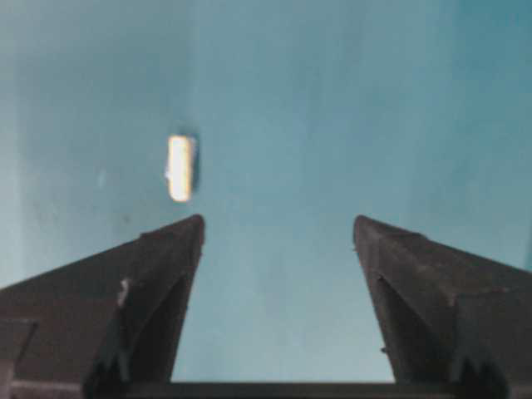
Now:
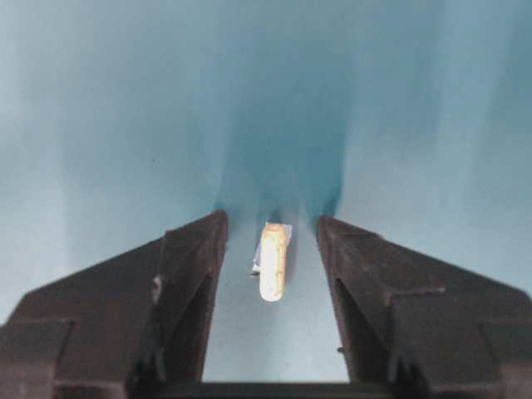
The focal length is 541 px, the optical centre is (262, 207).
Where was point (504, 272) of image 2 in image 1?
[372, 197]
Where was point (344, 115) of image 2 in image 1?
[230, 61]
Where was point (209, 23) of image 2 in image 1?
out of view
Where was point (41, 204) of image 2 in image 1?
[0, 125]
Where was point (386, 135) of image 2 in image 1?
[265, 79]
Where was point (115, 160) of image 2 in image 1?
[55, 92]
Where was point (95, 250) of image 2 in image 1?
[39, 164]
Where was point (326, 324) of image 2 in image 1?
[225, 237]
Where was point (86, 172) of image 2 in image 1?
[34, 100]
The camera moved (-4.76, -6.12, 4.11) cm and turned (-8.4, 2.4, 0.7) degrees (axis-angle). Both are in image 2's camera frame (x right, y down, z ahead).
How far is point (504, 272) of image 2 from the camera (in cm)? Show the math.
In image 1: (372, 197)
Lens distortion: small
Corrected for the turn = (372, 197) rotated by (8.4, -2.4, -0.7) degrees = (349, 116)
Disparity in y = 116 - 272 = -156 px
Pixels from centre = 116 - 207 = -91 px
Depth = (focal length * move down - pixels from centre * move ahead) / disparity = (541 * (-6.12) - (-91) * 4.11) / (-156) = (-3310.92 - (-374.01)) / (-156) = -2936.91 / (-156) = 18.8 cm
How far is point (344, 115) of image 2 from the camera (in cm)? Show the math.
In image 1: (230, 61)
Lens distortion: small
Corrected for the turn = (230, 61) rotated by (8.4, -2.4, -0.7) degrees = (202, -28)
Disparity in y = -28 - 115 = -143 px
Pixels from centre = -28 - 207 = -235 px
Depth = (focal length * move down - pixels from centre * move ahead) / disparity = (541 * (-6.12) - (-235) * 4.11) / (-143) = (-3310.92 - (-965.85)) / (-143) = -2345.07 / (-143) = 16.4 cm
